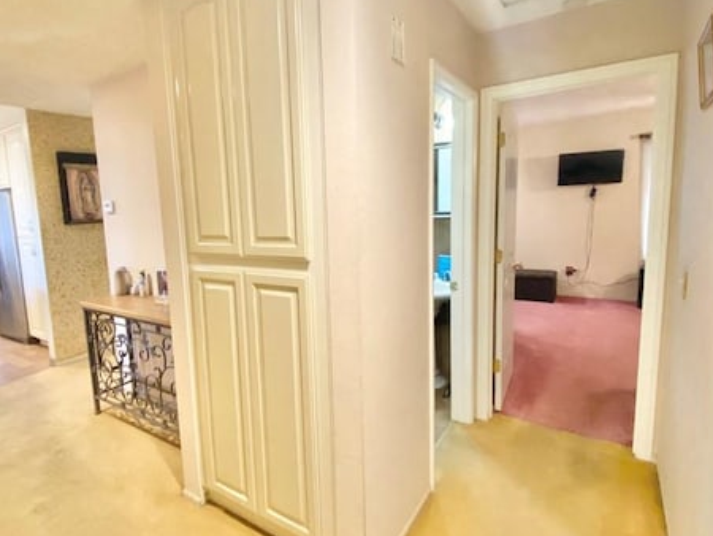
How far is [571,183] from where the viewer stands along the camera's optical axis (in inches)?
240

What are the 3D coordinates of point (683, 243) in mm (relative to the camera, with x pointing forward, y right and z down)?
(1988, 1359, -106)

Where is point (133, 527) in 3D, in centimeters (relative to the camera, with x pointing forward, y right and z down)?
(184, -103, 119)

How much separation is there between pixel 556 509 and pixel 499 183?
5.57 feet

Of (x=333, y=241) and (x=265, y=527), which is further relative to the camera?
(x=265, y=527)

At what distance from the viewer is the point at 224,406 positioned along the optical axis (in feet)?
6.02

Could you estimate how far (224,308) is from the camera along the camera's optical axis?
5.67 feet

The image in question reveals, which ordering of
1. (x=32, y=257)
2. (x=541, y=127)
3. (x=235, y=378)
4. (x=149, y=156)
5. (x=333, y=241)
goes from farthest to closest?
(x=541, y=127)
(x=32, y=257)
(x=149, y=156)
(x=235, y=378)
(x=333, y=241)

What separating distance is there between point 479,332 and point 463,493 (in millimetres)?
926

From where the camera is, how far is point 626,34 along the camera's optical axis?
2266 mm

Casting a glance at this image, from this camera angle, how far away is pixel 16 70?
2.43m

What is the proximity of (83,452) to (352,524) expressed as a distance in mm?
1847

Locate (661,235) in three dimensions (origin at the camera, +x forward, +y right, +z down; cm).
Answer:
(232, 149, -16)

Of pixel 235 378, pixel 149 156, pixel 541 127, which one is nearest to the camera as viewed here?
pixel 235 378

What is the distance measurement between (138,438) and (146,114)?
2151 millimetres

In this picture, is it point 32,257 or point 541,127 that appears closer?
point 32,257

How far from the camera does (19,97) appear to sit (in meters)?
2.97

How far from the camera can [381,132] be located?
1.46 metres

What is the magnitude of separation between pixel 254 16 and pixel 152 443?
2.44 meters

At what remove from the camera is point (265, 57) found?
1.43 m

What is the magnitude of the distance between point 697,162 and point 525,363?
93.9 inches

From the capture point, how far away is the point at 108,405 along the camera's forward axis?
2935mm

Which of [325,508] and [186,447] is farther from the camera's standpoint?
[186,447]
